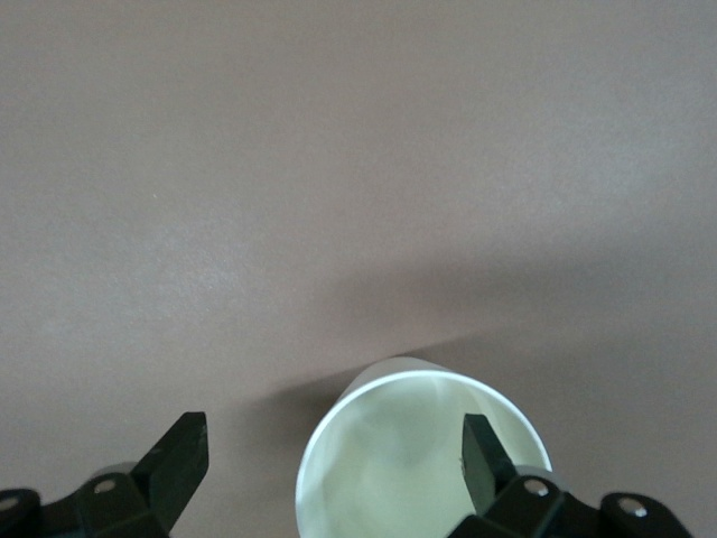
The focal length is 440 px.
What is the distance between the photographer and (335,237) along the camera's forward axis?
0.694ft

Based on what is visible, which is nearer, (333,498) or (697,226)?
(333,498)

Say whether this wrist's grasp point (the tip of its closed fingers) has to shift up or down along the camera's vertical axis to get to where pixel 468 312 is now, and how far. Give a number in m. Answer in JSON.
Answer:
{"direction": "up", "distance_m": 0.044}

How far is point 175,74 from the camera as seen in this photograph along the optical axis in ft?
0.693

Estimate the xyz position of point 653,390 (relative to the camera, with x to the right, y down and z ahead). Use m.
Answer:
(0.145, 0.058, 0.214)

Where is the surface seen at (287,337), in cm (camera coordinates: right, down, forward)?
(-3.6, 3.1, 21.0)

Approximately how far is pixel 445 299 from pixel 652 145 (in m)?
0.131

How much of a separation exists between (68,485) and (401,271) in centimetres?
18.9

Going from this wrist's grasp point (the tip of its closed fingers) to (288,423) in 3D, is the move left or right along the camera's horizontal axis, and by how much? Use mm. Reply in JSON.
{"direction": "left", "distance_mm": 25}

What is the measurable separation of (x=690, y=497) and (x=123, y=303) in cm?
29.3

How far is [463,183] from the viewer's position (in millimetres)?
214

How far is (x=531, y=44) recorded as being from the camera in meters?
0.216

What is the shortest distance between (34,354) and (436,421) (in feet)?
0.642

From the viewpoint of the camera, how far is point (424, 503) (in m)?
0.189

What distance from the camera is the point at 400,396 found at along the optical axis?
20.9 cm

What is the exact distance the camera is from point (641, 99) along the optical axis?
21.7 cm

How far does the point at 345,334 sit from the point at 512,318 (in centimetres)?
8.2

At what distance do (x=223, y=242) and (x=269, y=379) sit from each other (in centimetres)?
7.0

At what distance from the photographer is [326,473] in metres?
0.178

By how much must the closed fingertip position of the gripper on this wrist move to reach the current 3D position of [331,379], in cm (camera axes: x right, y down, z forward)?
(-0.5, -1.1, 4.6)

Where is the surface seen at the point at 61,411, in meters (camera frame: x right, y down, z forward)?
(-0.144, 0.066, 0.206)

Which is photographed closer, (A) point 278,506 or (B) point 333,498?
(B) point 333,498

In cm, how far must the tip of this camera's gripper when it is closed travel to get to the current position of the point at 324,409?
4.6

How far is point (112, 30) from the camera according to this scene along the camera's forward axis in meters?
0.211

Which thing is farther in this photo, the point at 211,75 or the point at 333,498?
the point at 211,75
